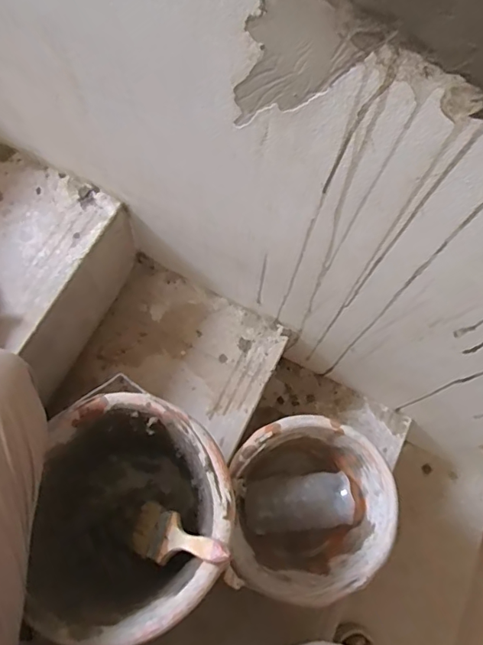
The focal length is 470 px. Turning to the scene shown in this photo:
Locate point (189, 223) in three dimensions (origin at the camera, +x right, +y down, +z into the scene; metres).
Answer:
(-0.064, -0.122, 0.578)

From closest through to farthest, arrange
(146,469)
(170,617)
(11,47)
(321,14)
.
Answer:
(321,14)
(11,47)
(170,617)
(146,469)

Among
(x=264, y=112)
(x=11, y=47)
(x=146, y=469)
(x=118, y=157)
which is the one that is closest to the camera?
(x=264, y=112)

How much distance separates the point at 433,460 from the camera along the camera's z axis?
103.0 cm

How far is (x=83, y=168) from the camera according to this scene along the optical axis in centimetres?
59.4

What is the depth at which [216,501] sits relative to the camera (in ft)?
1.72

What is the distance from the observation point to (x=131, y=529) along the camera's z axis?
2.010ft

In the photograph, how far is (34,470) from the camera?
0.45 meters

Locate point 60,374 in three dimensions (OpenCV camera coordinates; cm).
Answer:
(-26.3, 7.5, 68.5)

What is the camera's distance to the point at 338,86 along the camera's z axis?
0.31m

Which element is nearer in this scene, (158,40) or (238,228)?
(158,40)

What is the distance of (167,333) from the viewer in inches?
29.41

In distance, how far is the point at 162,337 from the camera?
2.443 ft

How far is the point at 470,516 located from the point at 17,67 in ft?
3.66

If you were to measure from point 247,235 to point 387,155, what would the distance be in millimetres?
218

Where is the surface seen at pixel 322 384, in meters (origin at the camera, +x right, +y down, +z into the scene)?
(0.154, 0.118, 0.902)

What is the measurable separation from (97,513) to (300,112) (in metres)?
0.55

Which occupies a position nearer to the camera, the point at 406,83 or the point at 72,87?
the point at 406,83

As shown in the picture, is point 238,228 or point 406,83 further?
point 238,228

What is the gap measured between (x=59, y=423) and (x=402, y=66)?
490mm

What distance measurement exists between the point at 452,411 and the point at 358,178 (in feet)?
1.73

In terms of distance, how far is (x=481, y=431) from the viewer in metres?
0.77

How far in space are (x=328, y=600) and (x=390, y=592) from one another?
37.7cm
